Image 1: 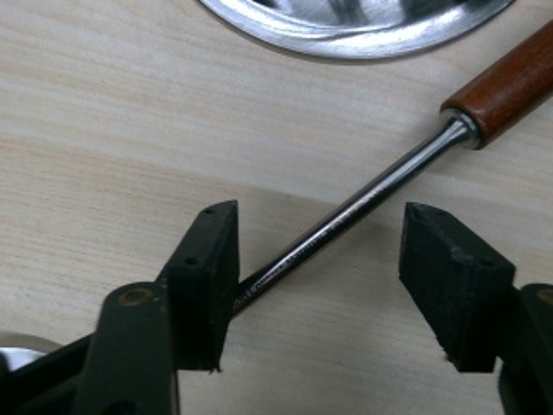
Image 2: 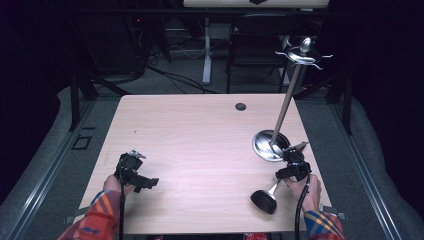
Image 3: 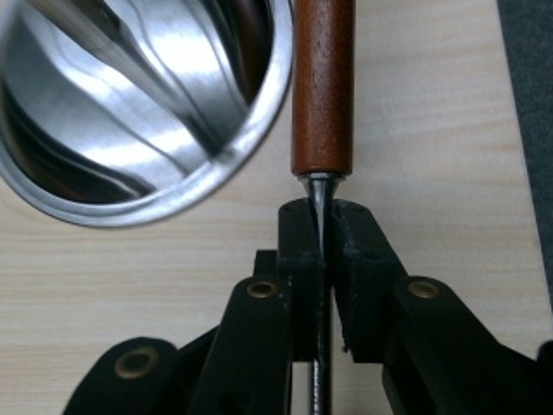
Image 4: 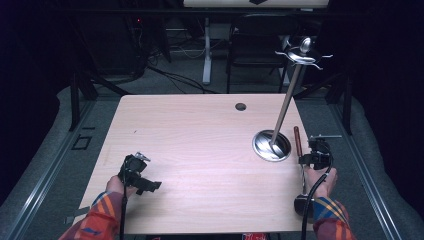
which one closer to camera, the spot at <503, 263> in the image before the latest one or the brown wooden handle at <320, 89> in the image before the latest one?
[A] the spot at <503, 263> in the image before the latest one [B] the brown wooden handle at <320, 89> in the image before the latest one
B

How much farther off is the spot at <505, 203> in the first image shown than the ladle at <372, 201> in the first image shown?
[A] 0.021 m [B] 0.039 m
A

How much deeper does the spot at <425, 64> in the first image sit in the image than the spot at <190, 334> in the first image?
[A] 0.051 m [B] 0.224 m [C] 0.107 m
A

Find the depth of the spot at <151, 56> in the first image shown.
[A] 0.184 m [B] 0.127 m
B

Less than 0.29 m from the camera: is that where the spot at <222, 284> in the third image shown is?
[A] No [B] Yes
B

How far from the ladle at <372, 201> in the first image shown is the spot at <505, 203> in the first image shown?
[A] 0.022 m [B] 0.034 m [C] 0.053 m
C

